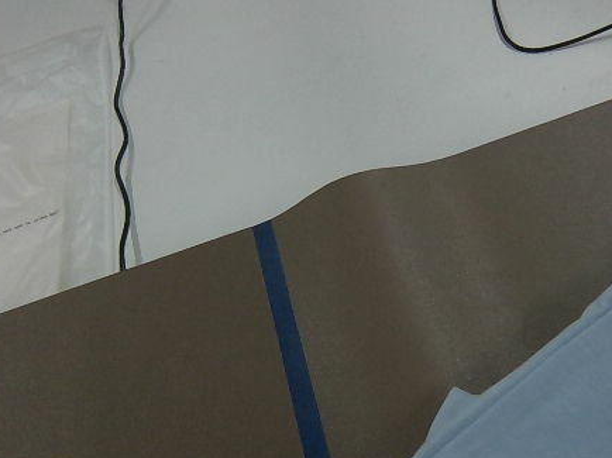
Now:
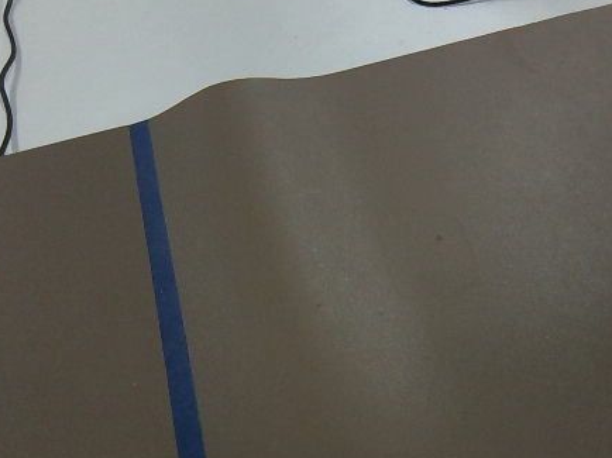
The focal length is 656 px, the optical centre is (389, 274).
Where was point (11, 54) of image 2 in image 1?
[124, 140]
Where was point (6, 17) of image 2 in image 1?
[116, 103]
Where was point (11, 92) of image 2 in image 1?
[127, 179]
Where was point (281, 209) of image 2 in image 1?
[416, 312]
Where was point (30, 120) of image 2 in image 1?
[146, 206]
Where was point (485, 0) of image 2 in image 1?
[593, 40]
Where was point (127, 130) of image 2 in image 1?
[251, 232]
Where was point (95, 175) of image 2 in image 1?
[224, 284]
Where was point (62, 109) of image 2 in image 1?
[176, 193]
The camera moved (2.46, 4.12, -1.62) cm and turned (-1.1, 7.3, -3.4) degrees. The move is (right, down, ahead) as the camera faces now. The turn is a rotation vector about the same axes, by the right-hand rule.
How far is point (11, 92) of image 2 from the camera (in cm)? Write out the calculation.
Same point in image 1: (127, 179)
Lens distortion: small
Corrected for the turn = (127, 179) rotated by (1.1, -7.3, 3.4) degrees = (30, 141)
Disparity in y = 141 - 92 = 49 px
Pixels from centre = 141 - 274 = -133 px
Depth = (focal length * move down - pixels from centre * move ahead) / disparity = (656 * 4.12 - (-133) * (-1.62)) / 49 = (2702.72 - 215.46) / 49 = 2487.26 / 49 = 50.8 cm
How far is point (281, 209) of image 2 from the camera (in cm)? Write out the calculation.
Same point in image 1: (416, 312)
Lens distortion: small
Corrected for the turn = (416, 312) rotated by (1.1, -7.3, 3.4) degrees = (330, 299)
Disparity in y = 299 - 209 = 90 px
Pixels from centre = 299 - 274 = 25 px
Depth = (focal length * move down - pixels from centre * move ahead) / disparity = (656 * 4.12 - 25 * (-1.62)) / 90 = (2702.72 - (-40.5)) / 90 = 2743.22 / 90 = 30.5 cm
